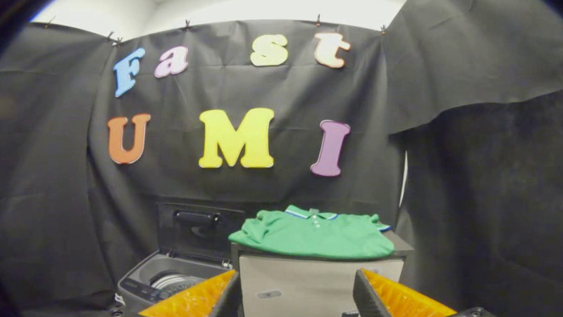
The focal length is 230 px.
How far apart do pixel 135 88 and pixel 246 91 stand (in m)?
0.708

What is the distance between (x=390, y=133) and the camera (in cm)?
96.5

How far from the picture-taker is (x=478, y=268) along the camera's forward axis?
1.363 ft

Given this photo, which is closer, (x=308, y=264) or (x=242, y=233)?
(x=308, y=264)

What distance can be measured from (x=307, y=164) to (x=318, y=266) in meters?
0.658

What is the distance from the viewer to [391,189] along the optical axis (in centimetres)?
96.7

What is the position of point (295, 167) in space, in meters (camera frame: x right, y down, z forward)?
(0.064, 0.046, 1.036)

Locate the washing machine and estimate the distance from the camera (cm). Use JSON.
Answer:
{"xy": [165, 281], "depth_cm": 62.2}

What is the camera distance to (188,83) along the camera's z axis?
41.95 inches

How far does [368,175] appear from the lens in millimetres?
1006

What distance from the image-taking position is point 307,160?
1.035 metres

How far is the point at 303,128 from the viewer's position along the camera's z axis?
1.035 metres

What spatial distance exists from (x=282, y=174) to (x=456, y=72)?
0.855 metres

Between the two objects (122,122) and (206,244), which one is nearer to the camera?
(206,244)

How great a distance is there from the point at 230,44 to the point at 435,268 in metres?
1.556

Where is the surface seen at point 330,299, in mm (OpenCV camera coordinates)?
(106, 367, 416)

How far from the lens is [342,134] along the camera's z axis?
1.030 m

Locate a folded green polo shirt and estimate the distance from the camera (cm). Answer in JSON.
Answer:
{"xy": [315, 234], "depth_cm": 50.0}

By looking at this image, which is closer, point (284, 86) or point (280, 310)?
point (280, 310)
